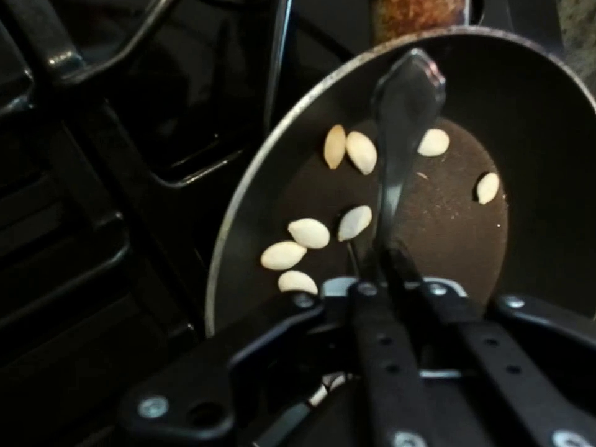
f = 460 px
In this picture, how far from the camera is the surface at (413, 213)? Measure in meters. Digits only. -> 0.222
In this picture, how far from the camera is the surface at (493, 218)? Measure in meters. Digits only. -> 0.242
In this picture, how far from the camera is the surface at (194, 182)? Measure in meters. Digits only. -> 0.209
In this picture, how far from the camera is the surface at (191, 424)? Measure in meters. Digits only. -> 0.085
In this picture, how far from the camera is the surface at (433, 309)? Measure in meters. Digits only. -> 0.118
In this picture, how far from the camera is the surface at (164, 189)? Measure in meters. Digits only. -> 0.205
